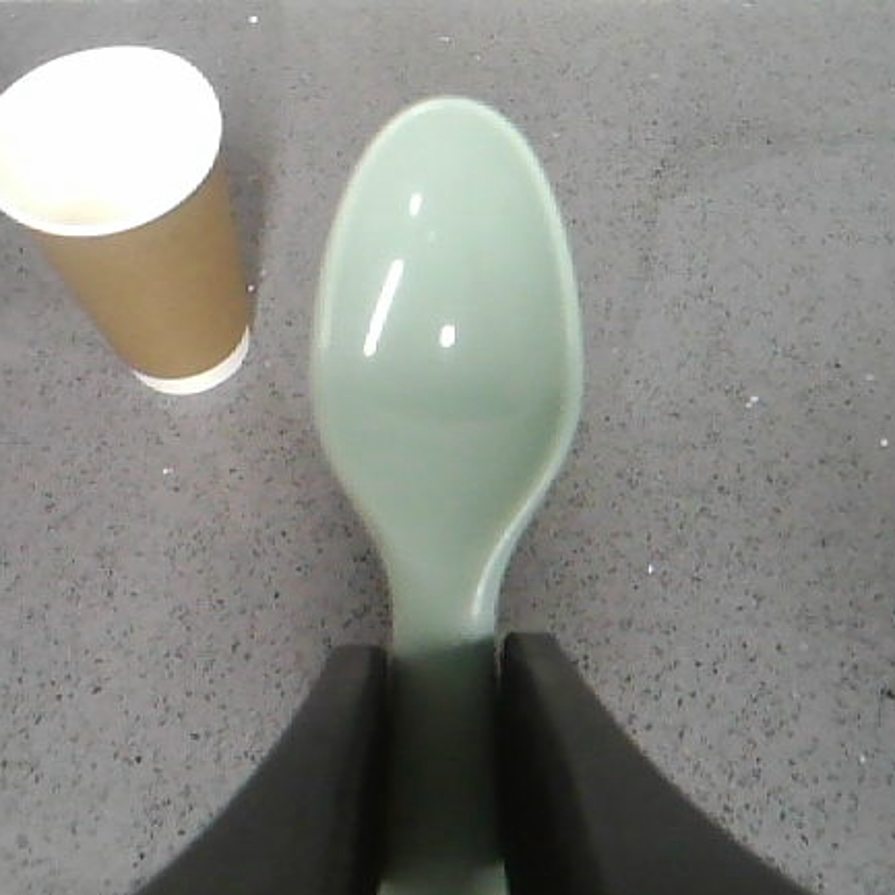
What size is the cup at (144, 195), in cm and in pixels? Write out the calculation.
Real size ~ 13.0 cm
Opposite edges: (40, 69), (249, 323)
Apparent size = sqrt((249 - 40)**2 + (323 - 69)**2) = 329 px
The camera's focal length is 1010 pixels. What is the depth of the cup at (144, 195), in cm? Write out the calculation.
Depth = focal length * real size / apparent size = 1010 * 13.0 / 329 = 39.9 cm
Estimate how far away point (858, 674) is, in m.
0.396
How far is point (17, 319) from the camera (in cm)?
49.5
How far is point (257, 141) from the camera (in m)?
0.550
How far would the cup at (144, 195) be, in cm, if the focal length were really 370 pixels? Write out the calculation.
Depth = focal length * real size / apparent size = 370 * 13.0 / 329 = 14.6 cm
